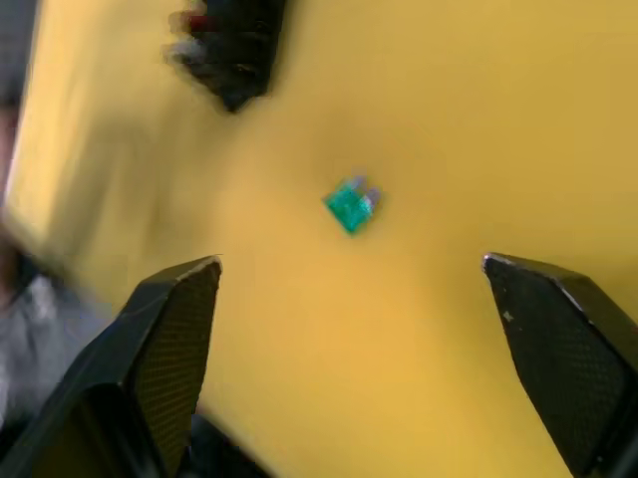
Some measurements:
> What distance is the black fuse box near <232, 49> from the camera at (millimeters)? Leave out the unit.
168
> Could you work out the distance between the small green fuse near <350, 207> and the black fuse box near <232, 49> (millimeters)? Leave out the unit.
95
